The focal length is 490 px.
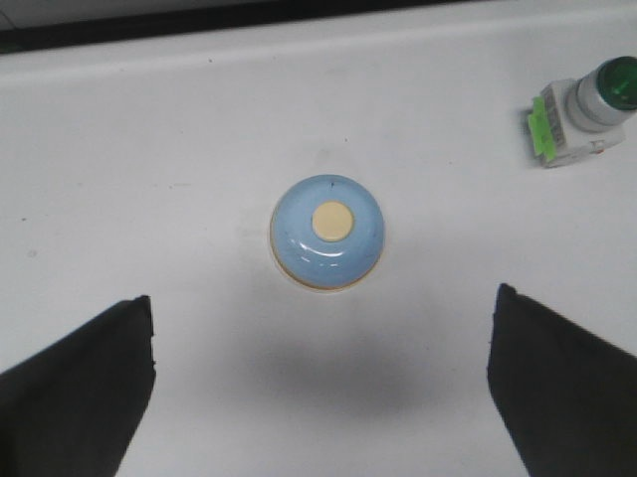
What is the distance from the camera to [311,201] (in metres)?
0.25

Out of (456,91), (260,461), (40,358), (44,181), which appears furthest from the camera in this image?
(456,91)

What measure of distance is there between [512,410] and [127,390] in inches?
2.79

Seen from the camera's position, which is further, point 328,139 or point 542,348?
point 328,139

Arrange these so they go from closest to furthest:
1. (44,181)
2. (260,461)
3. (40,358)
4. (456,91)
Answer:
(40,358)
(260,461)
(44,181)
(456,91)

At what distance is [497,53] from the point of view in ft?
1.01

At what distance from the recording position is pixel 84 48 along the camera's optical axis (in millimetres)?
293

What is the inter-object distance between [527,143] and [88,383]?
0.926ft

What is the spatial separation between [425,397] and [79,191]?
0.22m

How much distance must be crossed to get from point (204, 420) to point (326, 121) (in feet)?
0.59

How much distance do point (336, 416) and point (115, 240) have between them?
0.499 feet

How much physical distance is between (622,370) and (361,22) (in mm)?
280

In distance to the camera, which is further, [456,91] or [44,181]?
[456,91]

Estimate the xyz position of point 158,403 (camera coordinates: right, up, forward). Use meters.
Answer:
(-0.083, -0.097, 0.253)

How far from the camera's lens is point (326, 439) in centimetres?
25.5

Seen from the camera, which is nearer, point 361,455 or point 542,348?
point 542,348

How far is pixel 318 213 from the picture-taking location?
242 mm

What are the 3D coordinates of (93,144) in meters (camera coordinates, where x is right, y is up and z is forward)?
(-0.129, 0.041, 0.280)

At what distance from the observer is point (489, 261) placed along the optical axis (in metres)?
0.28

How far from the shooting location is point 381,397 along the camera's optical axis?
0.858 feet

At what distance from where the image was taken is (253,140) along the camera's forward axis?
0.29 meters

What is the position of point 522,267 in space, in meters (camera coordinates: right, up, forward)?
(0.116, -0.029, 0.281)

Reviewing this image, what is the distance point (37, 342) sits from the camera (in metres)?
0.26
